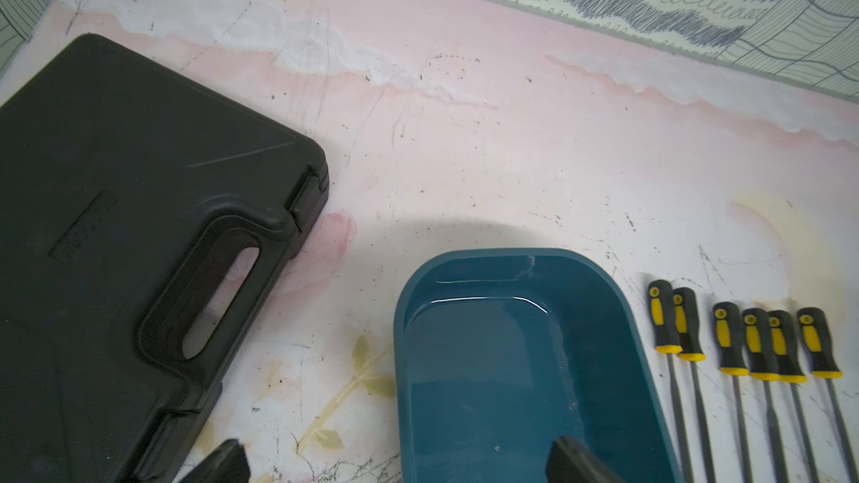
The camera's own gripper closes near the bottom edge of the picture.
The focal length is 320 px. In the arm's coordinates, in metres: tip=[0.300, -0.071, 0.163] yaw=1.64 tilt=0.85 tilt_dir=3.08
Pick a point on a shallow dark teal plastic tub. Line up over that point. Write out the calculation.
Shallow dark teal plastic tub: at (491, 394)
Spot straight below the gripper: (368, 430)
Error right in the image ≈ 0.095 m
Error up in the image ≈ 0.023 m
Image right, in the arm's axes = (cos(yaw), sin(yaw)) = (cos(1.64), sin(1.64)) = (-0.069, 0.998)
Image up, in the arm's axes = (-sin(yaw), cos(yaw)) = (-0.998, -0.069)
Move = error right × image right + error up × image up = 0.095 × (-0.069, 0.998) + 0.023 × (-0.998, -0.069) = (-0.030, 0.093) m
Target = tip + move = (0.300, -0.071) + (-0.030, 0.093) = (0.270, 0.022) m
Length of the move = √((-0.030)² + 0.093²) = 0.098 m
Lined up before the move (within 0.02 m)? 0.098 ≥ 0.02, so no
